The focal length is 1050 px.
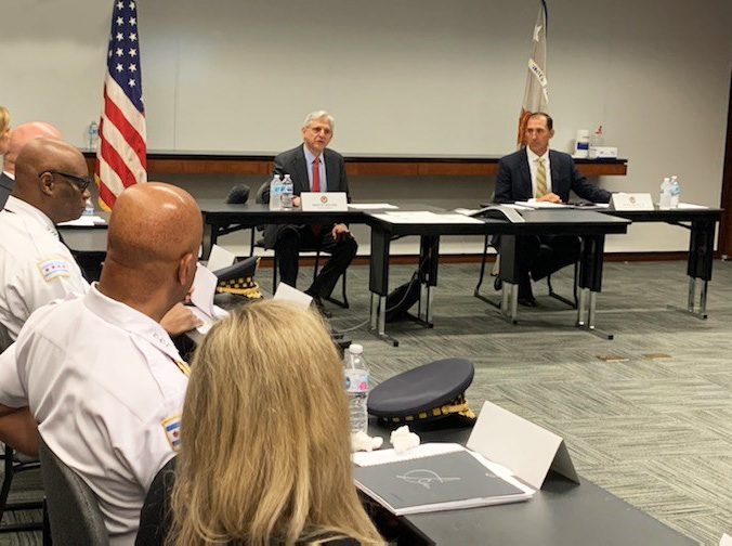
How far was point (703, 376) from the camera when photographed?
575 cm

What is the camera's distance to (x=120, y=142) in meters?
7.73

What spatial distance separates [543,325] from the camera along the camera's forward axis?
6922 mm

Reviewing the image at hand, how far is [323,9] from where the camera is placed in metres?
9.02

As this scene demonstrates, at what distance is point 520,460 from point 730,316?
5.71 meters

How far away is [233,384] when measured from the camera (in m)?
1.38

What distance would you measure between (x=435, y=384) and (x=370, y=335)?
386 centimetres

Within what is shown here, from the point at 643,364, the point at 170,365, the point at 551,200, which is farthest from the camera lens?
the point at 551,200

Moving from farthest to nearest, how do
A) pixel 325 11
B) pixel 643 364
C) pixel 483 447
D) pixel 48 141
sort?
pixel 325 11 > pixel 643 364 > pixel 48 141 > pixel 483 447

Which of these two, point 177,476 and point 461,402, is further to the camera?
point 461,402

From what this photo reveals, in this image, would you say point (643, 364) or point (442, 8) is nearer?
point (643, 364)

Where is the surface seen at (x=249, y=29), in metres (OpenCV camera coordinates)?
(-0.97, -2.03, 8.82)

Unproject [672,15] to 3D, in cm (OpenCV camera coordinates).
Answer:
(297, -249, 1020)

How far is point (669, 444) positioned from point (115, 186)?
4.65 m

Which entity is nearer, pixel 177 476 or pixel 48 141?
pixel 177 476

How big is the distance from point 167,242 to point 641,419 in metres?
3.42

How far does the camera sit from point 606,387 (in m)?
5.46

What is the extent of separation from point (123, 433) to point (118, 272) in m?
0.35

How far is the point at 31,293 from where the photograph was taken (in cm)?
296

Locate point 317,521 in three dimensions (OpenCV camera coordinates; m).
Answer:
(-0.06, 0.32, 1.36)

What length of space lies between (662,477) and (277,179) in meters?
3.36

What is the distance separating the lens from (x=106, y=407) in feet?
5.97

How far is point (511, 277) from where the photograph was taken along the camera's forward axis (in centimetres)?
690
